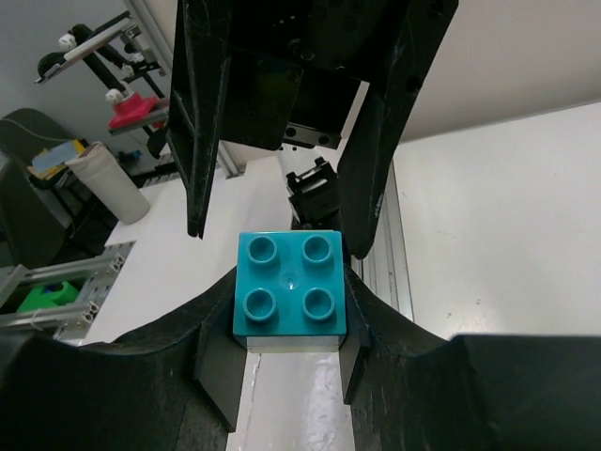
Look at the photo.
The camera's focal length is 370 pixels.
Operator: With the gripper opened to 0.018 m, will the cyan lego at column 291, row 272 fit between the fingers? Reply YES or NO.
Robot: NO
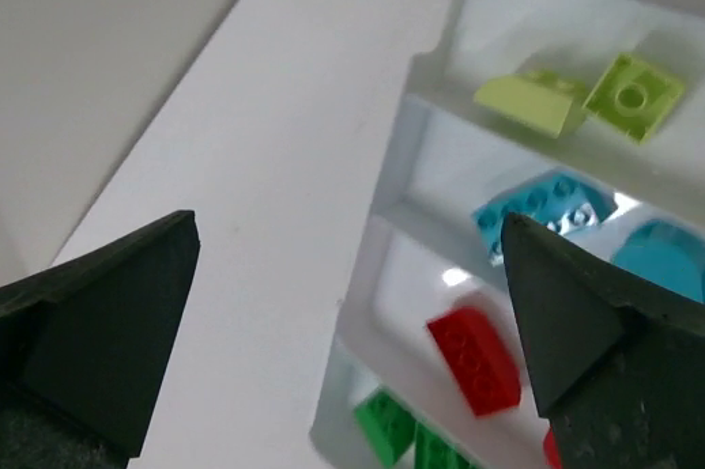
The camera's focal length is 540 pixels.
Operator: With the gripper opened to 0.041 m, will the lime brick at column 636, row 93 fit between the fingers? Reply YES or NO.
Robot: YES
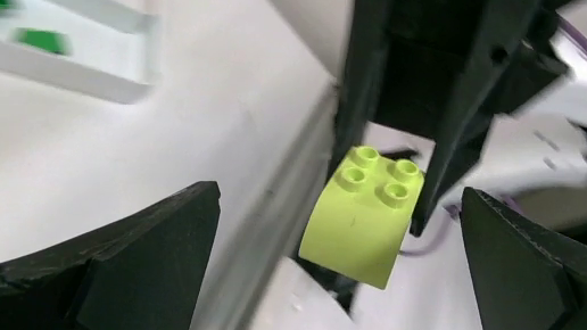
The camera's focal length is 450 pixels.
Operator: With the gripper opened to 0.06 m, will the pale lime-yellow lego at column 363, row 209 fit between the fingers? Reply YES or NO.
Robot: YES
